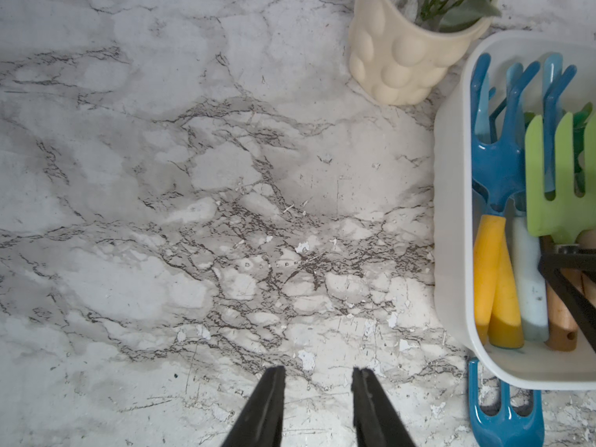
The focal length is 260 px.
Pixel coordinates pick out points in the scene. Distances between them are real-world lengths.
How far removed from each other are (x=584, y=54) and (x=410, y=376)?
28.4cm

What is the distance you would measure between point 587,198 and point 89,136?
41.0 cm

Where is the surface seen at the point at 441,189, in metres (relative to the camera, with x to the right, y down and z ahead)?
(0.123, -0.027, 0.218)

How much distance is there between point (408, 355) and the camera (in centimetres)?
22.5

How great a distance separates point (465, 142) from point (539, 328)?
0.160 metres

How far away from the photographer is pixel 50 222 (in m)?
0.231

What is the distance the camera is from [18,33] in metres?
0.250

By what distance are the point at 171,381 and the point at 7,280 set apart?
14.9 cm

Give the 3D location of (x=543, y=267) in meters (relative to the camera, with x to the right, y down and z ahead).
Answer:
(0.195, 0.033, 0.195)

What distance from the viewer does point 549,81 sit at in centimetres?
20.1

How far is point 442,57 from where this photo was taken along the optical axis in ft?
0.607

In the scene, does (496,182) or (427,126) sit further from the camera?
(427,126)

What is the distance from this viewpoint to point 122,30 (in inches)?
9.95

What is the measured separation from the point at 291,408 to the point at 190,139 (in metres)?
0.233

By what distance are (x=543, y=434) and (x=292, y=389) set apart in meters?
0.225

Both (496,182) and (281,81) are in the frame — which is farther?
(281,81)

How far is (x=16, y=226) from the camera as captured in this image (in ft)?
0.756

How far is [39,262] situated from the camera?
0.746ft

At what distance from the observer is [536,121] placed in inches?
7.78

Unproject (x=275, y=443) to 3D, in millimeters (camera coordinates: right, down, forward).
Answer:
(-6, 62, 79)

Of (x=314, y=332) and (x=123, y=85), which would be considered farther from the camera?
(x=123, y=85)
